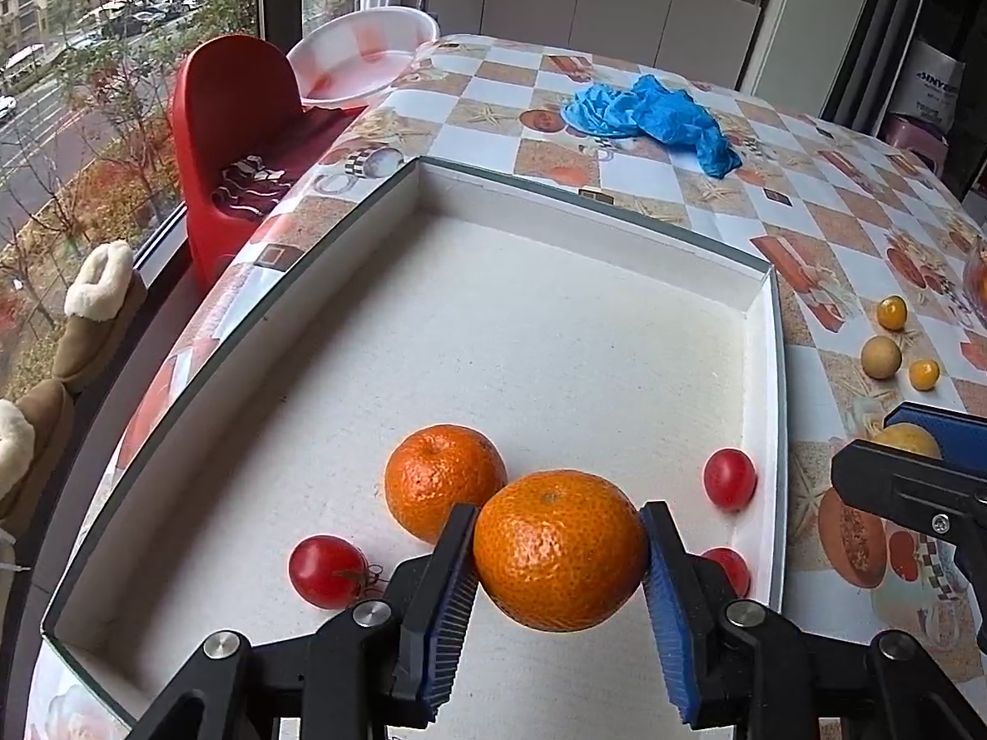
| the tan round fruit located at (x=904, y=437) distance from the white tray located at (x=612, y=343) | 14.5 cm |
| measured depth of the tan round fruit located at (x=904, y=437) | 12.2 cm |
| true width of the orange located at (x=562, y=542) | 3.6 cm |
